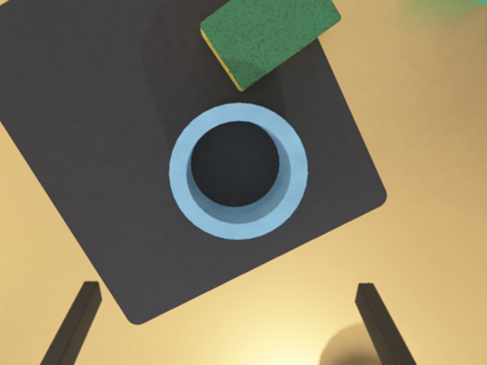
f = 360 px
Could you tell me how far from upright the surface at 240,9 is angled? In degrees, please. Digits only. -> 90
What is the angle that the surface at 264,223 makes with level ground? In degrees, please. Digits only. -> 0
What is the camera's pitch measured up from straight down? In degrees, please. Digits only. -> 12
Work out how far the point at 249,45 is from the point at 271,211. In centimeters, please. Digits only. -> 12.2
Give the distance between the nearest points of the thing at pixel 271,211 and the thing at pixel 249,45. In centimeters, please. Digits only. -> 1.1
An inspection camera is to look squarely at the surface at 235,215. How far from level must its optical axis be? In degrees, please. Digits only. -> 0
